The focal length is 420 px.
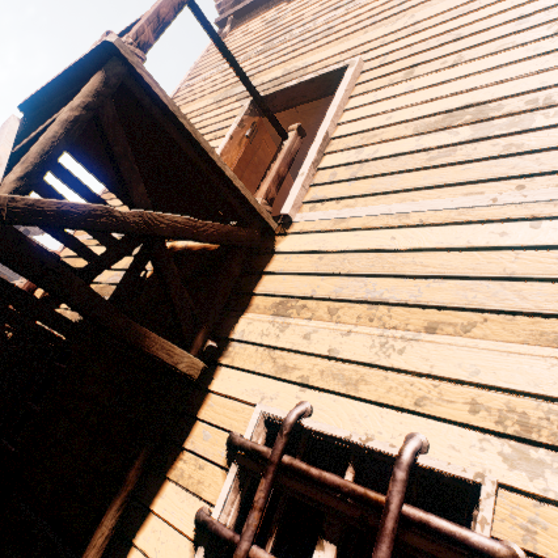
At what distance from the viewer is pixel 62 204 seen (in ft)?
7.28

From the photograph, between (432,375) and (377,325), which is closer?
(432,375)

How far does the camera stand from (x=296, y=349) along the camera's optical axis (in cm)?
297

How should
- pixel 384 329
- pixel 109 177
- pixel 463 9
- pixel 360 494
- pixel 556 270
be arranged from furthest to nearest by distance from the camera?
pixel 463 9 > pixel 109 177 > pixel 384 329 > pixel 556 270 > pixel 360 494

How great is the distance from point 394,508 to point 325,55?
17.2ft

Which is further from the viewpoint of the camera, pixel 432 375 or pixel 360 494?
pixel 432 375

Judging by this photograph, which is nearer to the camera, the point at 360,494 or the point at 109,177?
the point at 360,494

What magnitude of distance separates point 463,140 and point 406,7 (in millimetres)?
2800

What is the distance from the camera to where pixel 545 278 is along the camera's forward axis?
7.78 feet

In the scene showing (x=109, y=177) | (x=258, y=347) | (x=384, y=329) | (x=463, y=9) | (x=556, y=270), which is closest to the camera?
(x=556, y=270)

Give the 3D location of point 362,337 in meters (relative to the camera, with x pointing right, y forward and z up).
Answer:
(0.52, 2.75, -0.36)

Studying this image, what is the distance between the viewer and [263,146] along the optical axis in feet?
19.8

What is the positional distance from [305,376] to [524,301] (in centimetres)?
132

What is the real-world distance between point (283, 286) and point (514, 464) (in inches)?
74.3

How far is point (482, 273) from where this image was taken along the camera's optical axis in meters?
2.57

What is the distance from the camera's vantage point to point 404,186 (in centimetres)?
331

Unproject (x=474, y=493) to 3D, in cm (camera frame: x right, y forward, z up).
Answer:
(88, 207, -97)

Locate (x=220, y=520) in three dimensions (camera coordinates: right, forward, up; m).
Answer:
(-0.36, 2.56, -1.42)

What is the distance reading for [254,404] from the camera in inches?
114

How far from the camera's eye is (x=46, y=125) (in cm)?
264

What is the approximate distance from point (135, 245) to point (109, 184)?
2.31ft

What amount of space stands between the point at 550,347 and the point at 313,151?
2653mm

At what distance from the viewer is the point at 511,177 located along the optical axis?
9.33 feet
